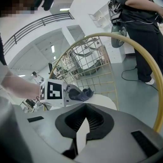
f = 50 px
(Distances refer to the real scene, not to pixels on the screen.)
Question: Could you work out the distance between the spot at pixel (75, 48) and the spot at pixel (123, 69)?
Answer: 1.45 meters

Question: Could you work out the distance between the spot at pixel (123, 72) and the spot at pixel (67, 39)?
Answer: 2.57 meters

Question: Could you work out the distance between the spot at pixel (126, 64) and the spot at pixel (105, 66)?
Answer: 0.66 meters

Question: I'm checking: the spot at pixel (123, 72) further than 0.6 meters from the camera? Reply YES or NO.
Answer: YES

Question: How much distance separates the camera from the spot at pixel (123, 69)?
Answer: 0.85 meters

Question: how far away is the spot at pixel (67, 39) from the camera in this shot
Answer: 1.79 meters

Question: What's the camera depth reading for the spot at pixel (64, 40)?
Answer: 3.02 meters

